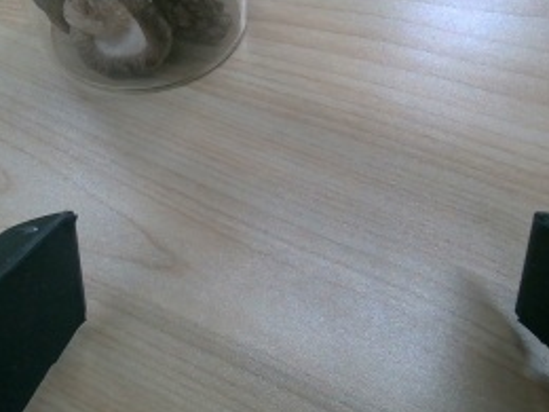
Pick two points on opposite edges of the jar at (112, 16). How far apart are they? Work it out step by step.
Real span ≈ 5.8 cm
Endpoints: (32, 16), (243, 16)
Span in the image = 243 - 32 = 211 px
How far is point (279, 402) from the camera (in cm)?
9.1
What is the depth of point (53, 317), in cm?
7.4
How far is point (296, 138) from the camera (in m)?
0.124
